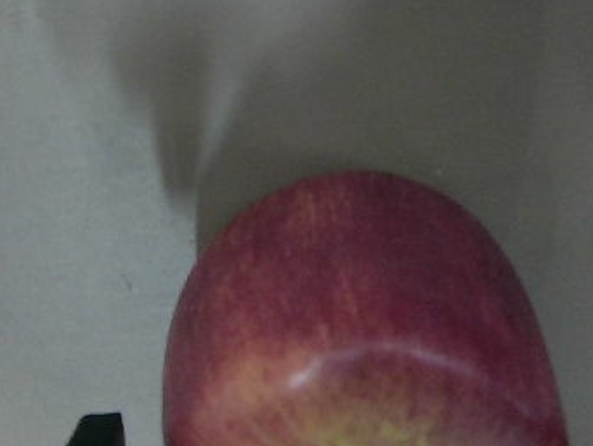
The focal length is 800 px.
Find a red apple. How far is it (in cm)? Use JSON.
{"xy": [361, 403], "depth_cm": 12.3}
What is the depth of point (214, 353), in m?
0.13
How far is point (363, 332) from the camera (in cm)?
12.6
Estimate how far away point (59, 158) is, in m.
0.17
